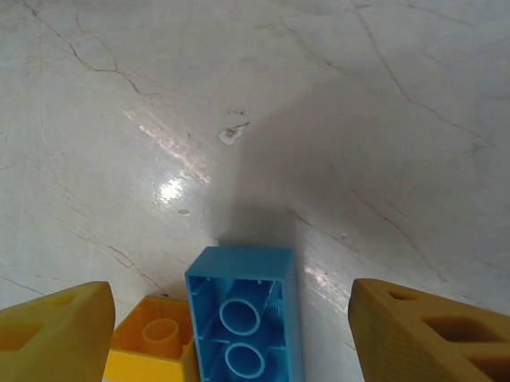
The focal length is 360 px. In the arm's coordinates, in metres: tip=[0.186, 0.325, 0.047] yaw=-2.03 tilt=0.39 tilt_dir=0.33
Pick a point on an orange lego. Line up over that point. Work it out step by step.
Orange lego: at (150, 348)
Spot straight below the gripper: (245, 270)
Error right in the image ≈ -0.032 m
Error up in the image ≈ -0.032 m
Image right, in the arm's axes = (cos(yaw), sin(yaw)) = (cos(-2.03), sin(-2.03)) = (-0.443, -0.896)
Image up, in the arm's axes = (-sin(yaw), cos(yaw)) = (0.896, -0.443)
Move = error right * image right + error up * image up = -0.032 * (-0.443, -0.896) + (-0.032) * (0.896, -0.443) = (-0.014, 0.043) m
Target = tip + move = (0.186, 0.325) + (-0.014, 0.043) = (0.172, 0.368) m
Length of the move = sqrt((-0.014)^2 + 0.043^2) = 0.045 m
Lined up before the move (within 0.02 m)? 0.045 >= 0.02, so no
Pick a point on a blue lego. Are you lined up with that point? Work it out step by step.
Blue lego: at (245, 323)
Spot straight below the gripper: (245, 270)
Error right in the image ≈ 0.000 m
Error up in the image ≈ -0.017 m
Image right, in the arm's axes = (cos(yaw), sin(yaw)) = (cos(-2.03), sin(-2.03)) = (-0.443, -0.896)
Image up, in the arm's axes = (-sin(yaw), cos(yaw)) = (0.896, -0.443)
Move = error right * image right + error up * image up = 0.000 * (-0.443, -0.896) + (-0.017) * (0.896, -0.443) = (-0.015, 0.008) m
Target = tip + move = (0.186, 0.325) + (-0.015, 0.008) = (0.171, 0.333) m
Length of the move = sqrt((-0.015)^2 + 0.008^2) = 0.017 m
Lined up (within 0.02 m)? 0.017 < 0.02, so yes
